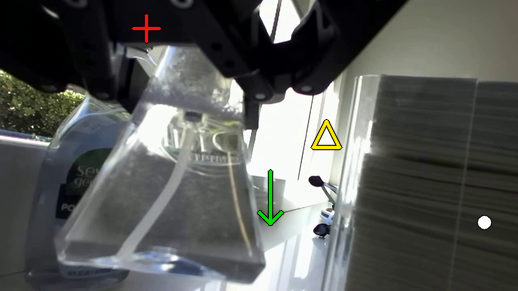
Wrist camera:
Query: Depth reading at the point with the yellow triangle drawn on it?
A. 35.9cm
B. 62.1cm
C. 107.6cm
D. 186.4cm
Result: D
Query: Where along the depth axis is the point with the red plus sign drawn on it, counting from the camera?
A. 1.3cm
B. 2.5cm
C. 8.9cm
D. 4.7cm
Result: C
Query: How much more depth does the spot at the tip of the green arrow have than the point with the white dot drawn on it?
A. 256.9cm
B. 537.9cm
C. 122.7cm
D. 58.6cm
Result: D
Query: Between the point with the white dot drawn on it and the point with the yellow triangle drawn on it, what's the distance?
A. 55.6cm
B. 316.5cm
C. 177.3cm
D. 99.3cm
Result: C
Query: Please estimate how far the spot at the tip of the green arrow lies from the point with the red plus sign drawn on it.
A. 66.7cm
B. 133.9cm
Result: A
